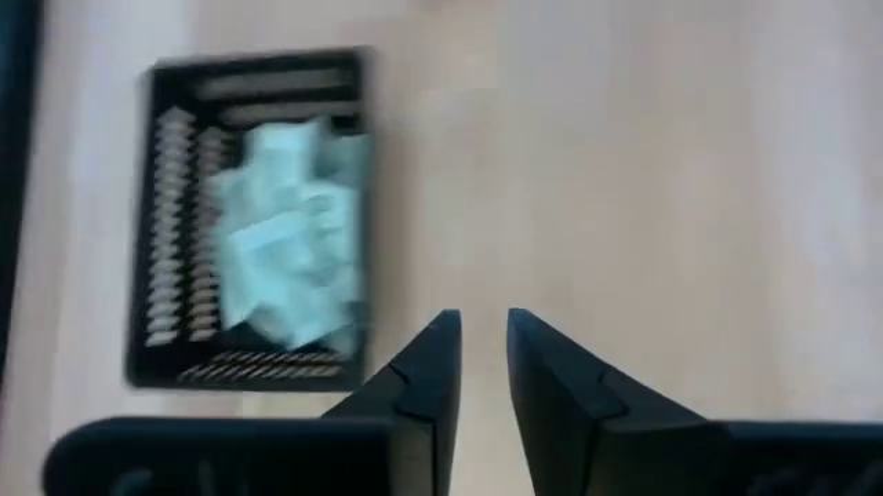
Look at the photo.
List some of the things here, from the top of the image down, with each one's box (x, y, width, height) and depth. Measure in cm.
black plastic basket: [126, 50, 244, 341]; 23.5 cm
light blue cloth: [210, 120, 158, 234]; 20.8 cm

